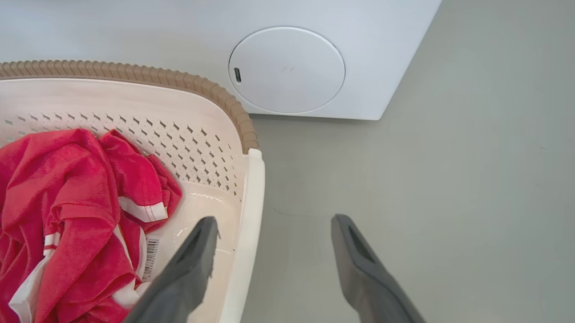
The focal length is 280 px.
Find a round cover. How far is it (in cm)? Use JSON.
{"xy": [286, 70], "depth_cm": 28.4}
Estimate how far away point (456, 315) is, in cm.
26.5
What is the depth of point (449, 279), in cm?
27.8
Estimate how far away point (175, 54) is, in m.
0.272
